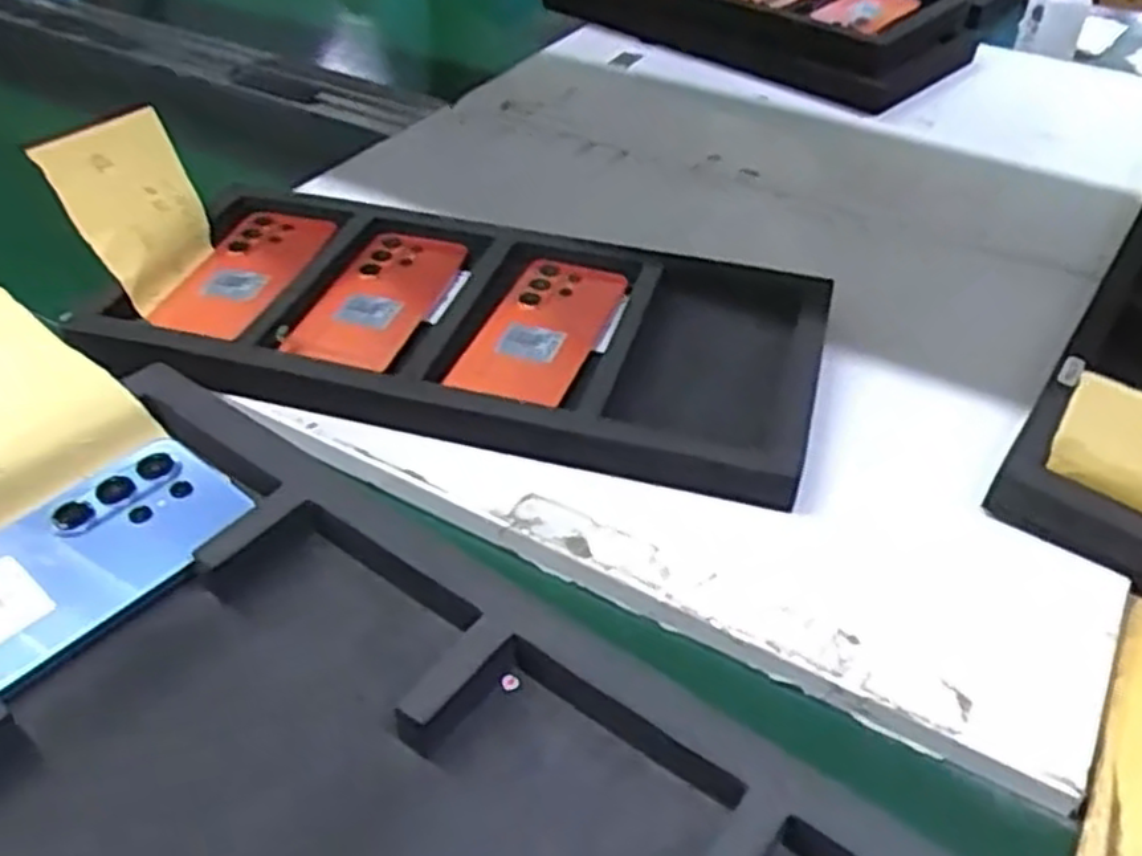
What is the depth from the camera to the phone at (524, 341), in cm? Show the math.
Edges: (444, 385), (626, 278)
Physical size across the view ≈ 14.5 cm
Apparent size = √((626 − 444)² + (385 − 278)²) = 211 px
Focal length ≈ 960 px
Distance = focal length × physical size ÷ apparent size = 960 × 14.5 ÷ 211 = 66.0 cm
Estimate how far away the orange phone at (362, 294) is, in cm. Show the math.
Edges: (280, 349), (466, 248)
Physical size across the view ≈ 15.2 cm
Apparent size = √((466 − 280)² + (349 − 248)²) = 212 px
Distance = focal length × physical size ÷ apparent size = 960 × 15.2 ÷ 212 = 68.8 cm
